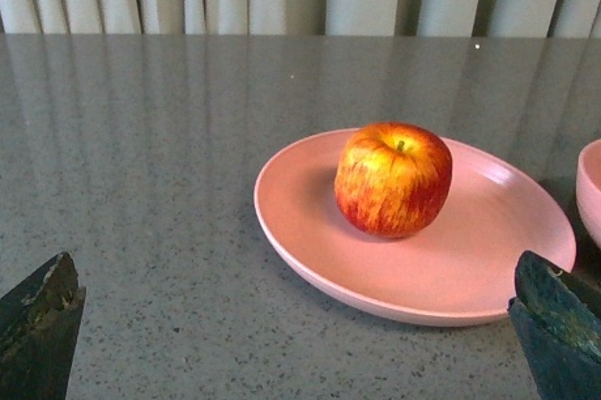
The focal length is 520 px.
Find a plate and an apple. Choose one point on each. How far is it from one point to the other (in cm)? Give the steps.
Plate: pixel (447, 273), depth ≈ 31.0 cm
Apple: pixel (392, 181), depth ≈ 30.0 cm
Gap in the image plane ≈ 6.7 cm
Depth gap = 31.0 - 30.0 = 1.0 cm
Total distance = √(gap in the image plane² + depth gap²) = √(6.7² + 1.0²) = 6.8 cm
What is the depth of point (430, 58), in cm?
65.6
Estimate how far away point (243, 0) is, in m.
0.70
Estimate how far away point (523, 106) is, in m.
0.53
